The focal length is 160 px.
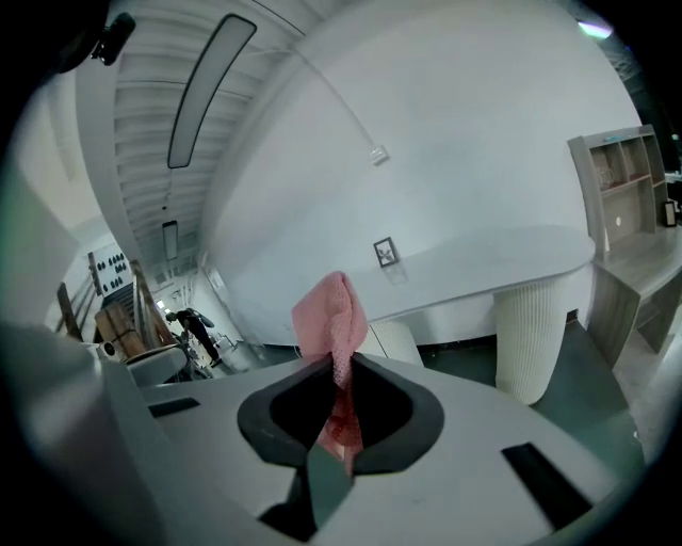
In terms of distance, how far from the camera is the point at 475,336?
2.742ft

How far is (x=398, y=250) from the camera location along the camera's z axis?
35.44 inches

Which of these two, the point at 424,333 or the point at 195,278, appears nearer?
the point at 424,333

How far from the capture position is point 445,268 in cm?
52.3

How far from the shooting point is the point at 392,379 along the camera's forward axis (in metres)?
0.069

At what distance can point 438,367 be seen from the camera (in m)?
0.907

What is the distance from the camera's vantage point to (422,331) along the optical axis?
1.017 m

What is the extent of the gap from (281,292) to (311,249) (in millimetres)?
716

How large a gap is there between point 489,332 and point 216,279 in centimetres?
390.4

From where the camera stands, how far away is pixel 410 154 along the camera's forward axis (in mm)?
667

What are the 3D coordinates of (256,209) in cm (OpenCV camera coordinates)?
(-82.9, -60.1, 134.8)

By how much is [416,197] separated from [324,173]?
1.908ft

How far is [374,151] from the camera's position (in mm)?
739

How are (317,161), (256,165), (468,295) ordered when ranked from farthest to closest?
(256,165) → (317,161) → (468,295)

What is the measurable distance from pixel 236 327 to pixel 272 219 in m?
3.224

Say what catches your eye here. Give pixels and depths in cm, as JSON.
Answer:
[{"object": "pink cloth", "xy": [333, 325], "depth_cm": 11.0}]

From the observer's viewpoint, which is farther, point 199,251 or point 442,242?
point 199,251

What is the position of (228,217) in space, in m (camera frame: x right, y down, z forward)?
(-1.398, -0.681, 1.641)
